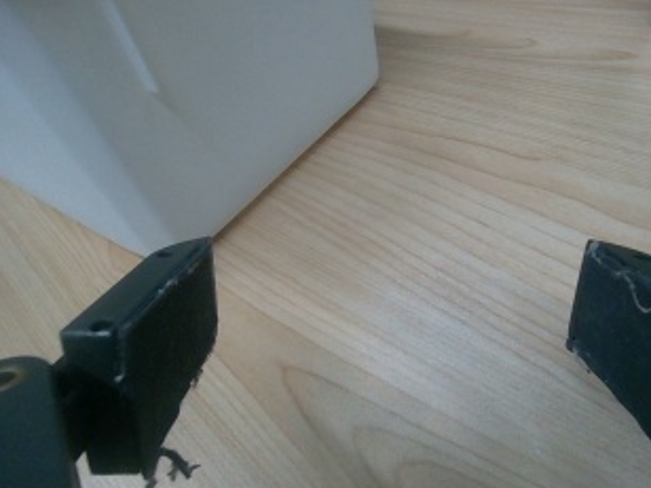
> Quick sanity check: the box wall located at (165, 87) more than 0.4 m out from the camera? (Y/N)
N.
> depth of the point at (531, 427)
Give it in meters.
0.115 m.
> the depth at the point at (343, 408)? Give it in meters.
0.131 m.
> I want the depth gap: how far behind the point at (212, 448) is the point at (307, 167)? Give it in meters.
0.083 m.
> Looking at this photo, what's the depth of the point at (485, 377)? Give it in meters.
0.127 m.
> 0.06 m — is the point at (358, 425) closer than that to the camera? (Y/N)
N.
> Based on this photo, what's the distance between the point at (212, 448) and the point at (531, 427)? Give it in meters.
0.088 m.
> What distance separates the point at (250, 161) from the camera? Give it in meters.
0.190 m.
